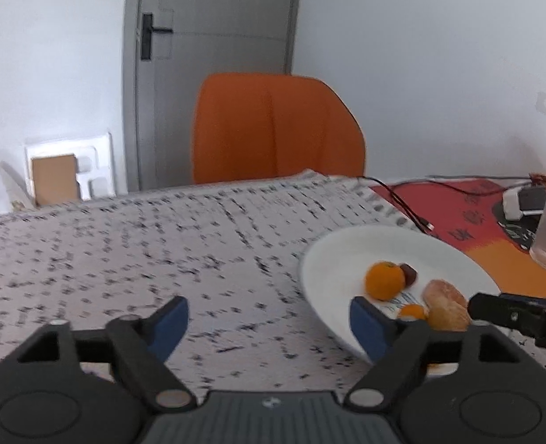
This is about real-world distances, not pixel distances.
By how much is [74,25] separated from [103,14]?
14.9 cm

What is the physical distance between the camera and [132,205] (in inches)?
16.64

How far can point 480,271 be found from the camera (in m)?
0.30

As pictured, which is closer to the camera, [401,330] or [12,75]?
[401,330]

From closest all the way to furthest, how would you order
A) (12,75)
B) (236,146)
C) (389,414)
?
1. (389,414)
2. (236,146)
3. (12,75)

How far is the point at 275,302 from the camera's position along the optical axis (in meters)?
0.29

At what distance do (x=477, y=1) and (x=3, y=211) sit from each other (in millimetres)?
1948

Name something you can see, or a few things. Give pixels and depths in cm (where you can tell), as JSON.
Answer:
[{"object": "mandarin", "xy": [413, 311]}, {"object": "orange chair", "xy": [274, 127], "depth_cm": 79.7}, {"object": "plate", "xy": [363, 247], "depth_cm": 34.0}, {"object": "patterned cloth", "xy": [119, 247], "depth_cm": 33.3}]

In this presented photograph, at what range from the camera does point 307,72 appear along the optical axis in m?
1.54

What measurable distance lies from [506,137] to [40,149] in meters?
1.85

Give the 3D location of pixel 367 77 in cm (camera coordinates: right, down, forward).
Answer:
(36.8, -56.3, 116.0)

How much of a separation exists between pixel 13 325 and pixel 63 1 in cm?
154.9

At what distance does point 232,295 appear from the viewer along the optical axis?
0.953 feet

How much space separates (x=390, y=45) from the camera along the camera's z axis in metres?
1.01

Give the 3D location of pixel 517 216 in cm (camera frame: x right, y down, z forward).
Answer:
(47.7, -1.2, 51.2)

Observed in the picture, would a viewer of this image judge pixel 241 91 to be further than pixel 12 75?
No

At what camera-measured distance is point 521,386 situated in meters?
0.05

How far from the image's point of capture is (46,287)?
26.0 centimetres
